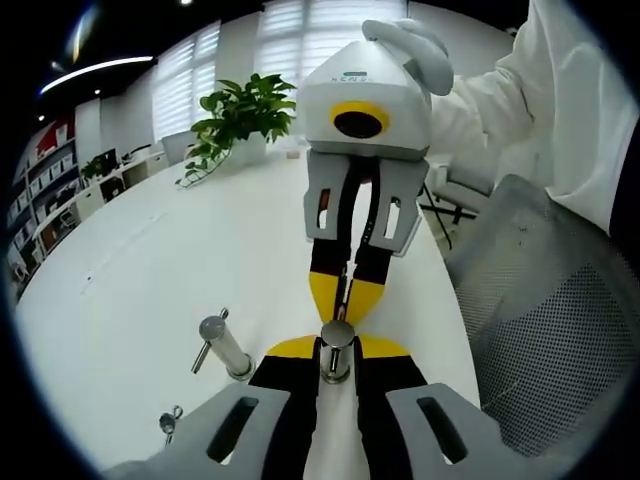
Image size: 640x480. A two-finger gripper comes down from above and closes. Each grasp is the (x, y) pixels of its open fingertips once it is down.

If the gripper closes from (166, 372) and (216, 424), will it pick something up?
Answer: No

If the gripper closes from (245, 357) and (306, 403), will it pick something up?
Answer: No

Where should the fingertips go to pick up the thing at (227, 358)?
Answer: [[192, 365], [260, 342]]

